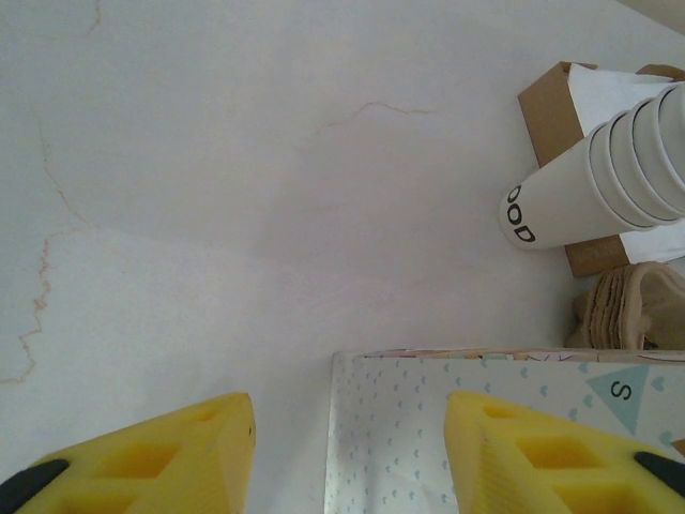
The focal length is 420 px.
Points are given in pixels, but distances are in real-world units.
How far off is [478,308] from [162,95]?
30.7 cm

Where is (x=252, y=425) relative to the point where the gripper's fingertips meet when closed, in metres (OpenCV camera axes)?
(-0.022, 0.003, 0.001)

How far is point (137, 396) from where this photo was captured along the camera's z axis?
0.257 m

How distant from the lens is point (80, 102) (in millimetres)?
288

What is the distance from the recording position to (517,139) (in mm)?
435

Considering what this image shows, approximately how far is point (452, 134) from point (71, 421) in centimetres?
37.5

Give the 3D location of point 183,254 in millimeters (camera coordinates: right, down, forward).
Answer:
(-109, -1, 288)

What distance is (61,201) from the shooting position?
0.269 m

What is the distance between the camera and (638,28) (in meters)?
0.575

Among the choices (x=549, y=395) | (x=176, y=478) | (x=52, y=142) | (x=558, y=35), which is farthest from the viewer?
(x=558, y=35)

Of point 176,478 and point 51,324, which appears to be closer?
point 176,478

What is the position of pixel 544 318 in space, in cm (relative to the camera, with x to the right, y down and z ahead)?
(18.7, 5.8, 38.9)

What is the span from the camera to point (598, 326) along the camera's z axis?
344mm

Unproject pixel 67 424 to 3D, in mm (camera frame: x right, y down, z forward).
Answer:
(-160, 97, 241)

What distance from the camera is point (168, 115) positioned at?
309 mm

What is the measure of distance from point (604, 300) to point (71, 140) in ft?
1.388

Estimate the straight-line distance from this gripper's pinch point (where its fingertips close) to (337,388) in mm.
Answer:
204

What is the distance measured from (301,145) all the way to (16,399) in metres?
0.252

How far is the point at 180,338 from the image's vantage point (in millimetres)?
274

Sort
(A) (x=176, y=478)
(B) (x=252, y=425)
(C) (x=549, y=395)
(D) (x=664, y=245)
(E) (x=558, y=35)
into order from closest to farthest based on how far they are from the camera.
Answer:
(A) (x=176, y=478) → (B) (x=252, y=425) → (C) (x=549, y=395) → (D) (x=664, y=245) → (E) (x=558, y=35)

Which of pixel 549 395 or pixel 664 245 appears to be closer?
pixel 549 395

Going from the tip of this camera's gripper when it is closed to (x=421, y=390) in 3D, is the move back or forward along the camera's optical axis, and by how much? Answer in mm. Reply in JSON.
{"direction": "forward", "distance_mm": 89}

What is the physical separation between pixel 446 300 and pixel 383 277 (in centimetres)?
6.1

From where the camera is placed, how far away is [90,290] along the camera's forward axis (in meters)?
0.263

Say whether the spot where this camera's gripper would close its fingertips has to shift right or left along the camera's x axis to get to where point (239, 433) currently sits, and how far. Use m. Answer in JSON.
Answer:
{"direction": "left", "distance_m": 0.022}

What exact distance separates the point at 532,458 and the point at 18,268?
0.960 feet

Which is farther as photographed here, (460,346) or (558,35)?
(558,35)
